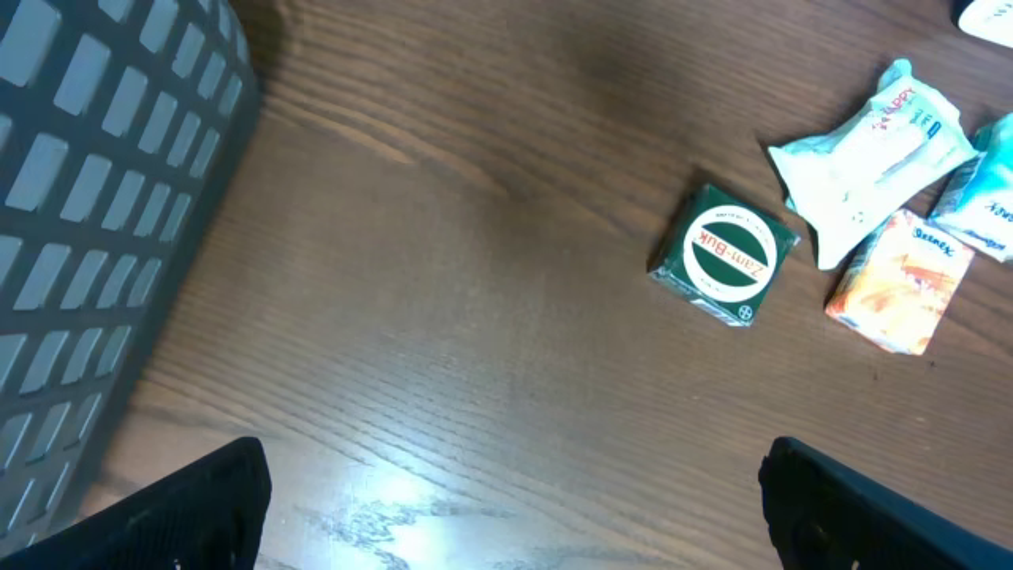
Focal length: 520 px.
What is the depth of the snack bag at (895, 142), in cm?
30.4
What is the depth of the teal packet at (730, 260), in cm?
30.2
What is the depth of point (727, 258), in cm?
29.6
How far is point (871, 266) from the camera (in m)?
0.30
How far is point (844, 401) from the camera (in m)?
0.32
